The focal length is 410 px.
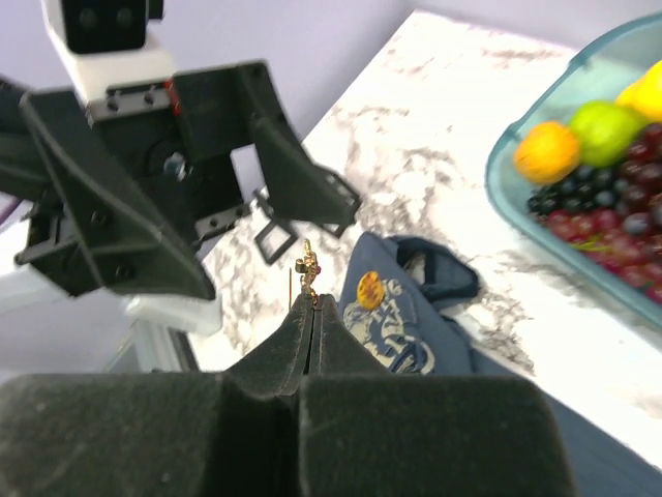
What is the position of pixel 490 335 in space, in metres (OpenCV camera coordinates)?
(0.170, 0.092, 0.438)

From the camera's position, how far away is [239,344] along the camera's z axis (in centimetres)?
65.2

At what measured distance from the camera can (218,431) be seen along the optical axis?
3.6cm

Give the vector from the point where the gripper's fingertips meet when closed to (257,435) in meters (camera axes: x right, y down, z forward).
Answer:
(-0.003, 0.002, -0.101)

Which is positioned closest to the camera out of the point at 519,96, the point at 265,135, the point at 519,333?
the point at 265,135

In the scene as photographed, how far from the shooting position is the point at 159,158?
0.784ft

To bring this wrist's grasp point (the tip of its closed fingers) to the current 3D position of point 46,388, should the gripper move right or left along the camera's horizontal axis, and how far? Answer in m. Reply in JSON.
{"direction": "left", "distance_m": 0.018}

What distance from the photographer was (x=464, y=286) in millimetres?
461

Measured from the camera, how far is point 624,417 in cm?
34.8

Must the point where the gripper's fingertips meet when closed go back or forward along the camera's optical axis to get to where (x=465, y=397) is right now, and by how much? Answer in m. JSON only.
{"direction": "back", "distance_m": 0.116}

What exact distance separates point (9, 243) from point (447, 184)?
47.2 centimetres

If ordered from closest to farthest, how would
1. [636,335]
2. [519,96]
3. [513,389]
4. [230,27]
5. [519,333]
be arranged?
[513,389] < [636,335] < [519,333] < [519,96] < [230,27]

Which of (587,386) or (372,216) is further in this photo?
(372,216)

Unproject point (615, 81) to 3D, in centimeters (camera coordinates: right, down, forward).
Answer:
(29.6, -17.8, 42.1)

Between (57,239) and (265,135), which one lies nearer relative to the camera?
(265,135)

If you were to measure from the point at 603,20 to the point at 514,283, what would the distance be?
1.027ft

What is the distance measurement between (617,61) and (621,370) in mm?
308

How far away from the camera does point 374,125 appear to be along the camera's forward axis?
66.4cm

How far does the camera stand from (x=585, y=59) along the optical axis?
408mm

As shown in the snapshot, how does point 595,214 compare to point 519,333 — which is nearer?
point 595,214

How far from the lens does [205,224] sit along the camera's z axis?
0.256 metres

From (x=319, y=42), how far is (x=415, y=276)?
46.0 cm

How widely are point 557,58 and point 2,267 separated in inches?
25.09

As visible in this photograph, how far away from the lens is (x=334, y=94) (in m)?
0.779

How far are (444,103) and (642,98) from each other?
0.871 feet

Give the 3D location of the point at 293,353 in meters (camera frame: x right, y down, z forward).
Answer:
(-0.009, 0.023, 0.091)

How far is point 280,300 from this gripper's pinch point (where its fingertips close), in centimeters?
49.6
